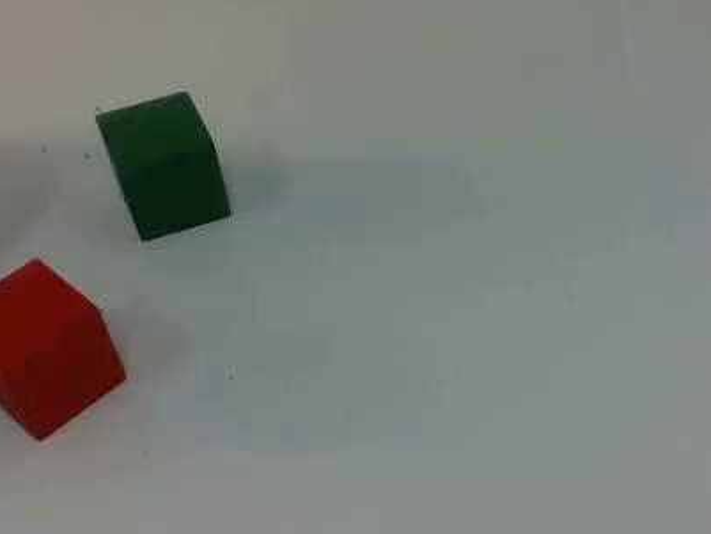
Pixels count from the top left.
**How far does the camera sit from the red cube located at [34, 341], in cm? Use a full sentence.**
The red cube located at [34, 341] has a depth from the camera of 46.3 cm.

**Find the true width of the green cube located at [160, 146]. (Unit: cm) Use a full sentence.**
The estimated width of the green cube located at [160, 146] is 4.9 cm.

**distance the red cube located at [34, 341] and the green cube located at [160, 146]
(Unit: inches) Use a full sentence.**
The distance separating the red cube located at [34, 341] and the green cube located at [160, 146] is roughly 5.2 in.

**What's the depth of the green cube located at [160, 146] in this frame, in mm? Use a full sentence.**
From where the picture was taken, the green cube located at [160, 146] is about 544 mm away.

